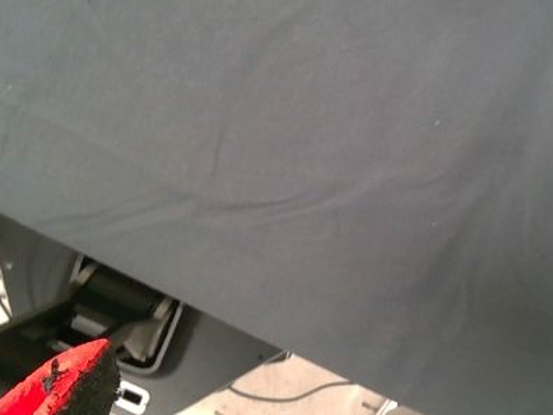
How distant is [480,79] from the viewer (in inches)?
10.92

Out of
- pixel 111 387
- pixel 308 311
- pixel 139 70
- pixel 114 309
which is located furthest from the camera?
pixel 114 309

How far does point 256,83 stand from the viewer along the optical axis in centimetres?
29.5

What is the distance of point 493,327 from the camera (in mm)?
308

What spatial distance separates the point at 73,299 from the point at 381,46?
74.9 centimetres

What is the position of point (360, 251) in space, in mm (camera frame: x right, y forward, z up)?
(49, 309, -26)

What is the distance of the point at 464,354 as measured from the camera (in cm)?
31.5

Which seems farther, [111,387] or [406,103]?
[406,103]

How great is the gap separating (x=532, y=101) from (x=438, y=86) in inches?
2.01

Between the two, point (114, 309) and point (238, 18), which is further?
point (114, 309)

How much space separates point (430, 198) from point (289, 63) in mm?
107

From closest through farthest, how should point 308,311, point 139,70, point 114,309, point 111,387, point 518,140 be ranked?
point 111,387, point 518,140, point 139,70, point 308,311, point 114,309

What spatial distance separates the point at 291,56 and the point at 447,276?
0.499 feet

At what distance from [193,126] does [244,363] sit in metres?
0.732

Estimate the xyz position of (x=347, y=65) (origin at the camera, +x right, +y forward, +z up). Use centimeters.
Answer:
(3.9, 28.6, 7.6)

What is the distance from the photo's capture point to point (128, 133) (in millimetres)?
312

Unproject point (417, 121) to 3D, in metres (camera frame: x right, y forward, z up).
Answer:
(0.077, 0.288, 0.047)

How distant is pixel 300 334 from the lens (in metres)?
0.328

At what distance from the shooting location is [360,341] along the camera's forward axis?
32.3 cm

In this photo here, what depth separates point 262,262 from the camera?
1.050ft

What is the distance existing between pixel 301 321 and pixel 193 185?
103 millimetres

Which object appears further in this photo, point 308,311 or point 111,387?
point 308,311

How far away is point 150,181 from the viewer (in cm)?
31.8
